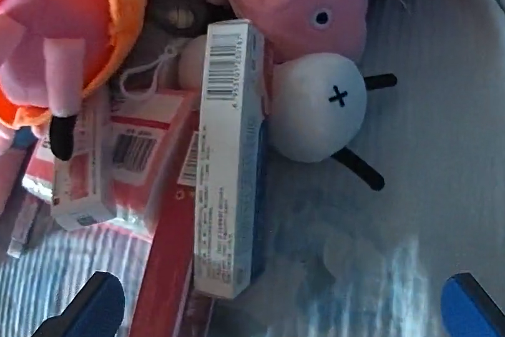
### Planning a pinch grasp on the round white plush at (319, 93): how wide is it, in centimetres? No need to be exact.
Approximately 5 centimetres.

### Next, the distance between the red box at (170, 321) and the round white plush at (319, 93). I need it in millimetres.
~135 millimetres

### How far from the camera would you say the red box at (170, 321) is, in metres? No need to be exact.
Somewhere near 0.17 metres.

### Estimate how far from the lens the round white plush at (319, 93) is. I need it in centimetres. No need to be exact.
I'd say 19 centimetres.

